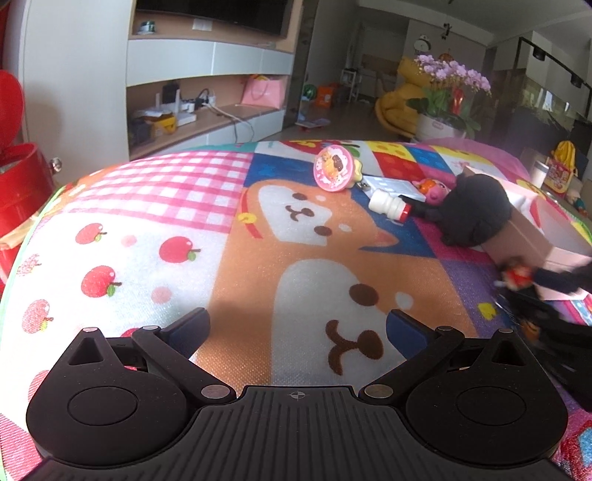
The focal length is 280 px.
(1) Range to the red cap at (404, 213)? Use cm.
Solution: 28.0 centimetres
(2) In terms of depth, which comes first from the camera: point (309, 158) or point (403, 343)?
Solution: point (403, 343)
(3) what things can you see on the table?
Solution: there's a colourful cartoon tablecloth, a round pink item, a small bottle, a fuzzy black thing, an open box and a potted plant with flowers.
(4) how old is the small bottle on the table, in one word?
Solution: unknown
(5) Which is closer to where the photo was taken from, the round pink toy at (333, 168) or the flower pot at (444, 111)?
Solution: the round pink toy
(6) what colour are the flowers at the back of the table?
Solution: the flowers are a light purple.
